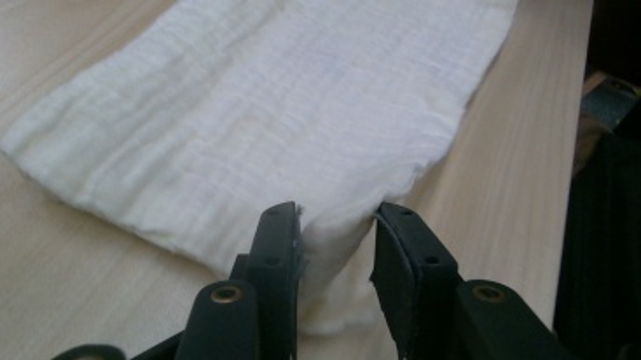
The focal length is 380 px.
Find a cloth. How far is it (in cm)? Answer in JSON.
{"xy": [271, 102], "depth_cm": 17.3}
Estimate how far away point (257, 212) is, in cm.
14.5
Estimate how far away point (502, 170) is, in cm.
18.0
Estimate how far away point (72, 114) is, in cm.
14.3
